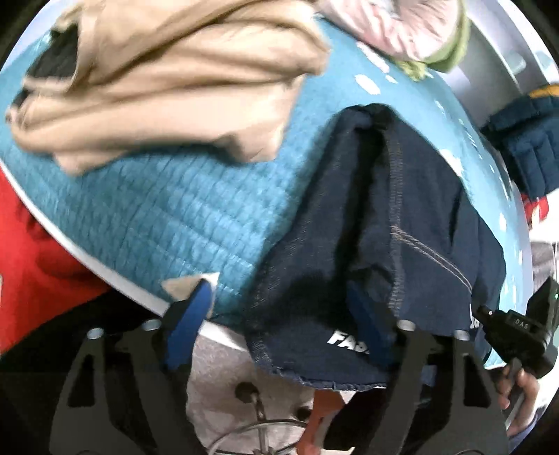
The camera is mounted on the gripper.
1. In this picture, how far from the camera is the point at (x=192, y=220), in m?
~0.122 m
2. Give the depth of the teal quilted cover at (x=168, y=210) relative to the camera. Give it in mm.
~118 mm
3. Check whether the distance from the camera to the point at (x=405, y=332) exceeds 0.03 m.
Yes
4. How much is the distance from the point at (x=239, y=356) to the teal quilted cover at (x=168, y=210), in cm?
~49.3 cm
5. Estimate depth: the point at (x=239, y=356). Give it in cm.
~46.7 cm
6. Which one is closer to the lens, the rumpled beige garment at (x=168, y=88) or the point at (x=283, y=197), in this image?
The rumpled beige garment at (x=168, y=88)
